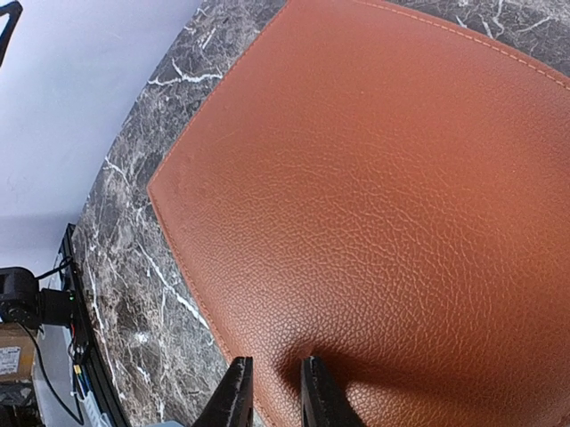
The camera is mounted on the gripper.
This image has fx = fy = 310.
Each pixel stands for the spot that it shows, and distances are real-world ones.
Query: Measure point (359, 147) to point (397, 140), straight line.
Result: 15 mm
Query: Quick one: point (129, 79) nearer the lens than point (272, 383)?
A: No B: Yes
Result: A
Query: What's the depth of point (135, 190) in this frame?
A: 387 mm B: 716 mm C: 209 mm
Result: A
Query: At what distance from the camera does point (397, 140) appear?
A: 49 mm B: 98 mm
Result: B
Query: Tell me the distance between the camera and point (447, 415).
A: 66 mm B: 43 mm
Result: A
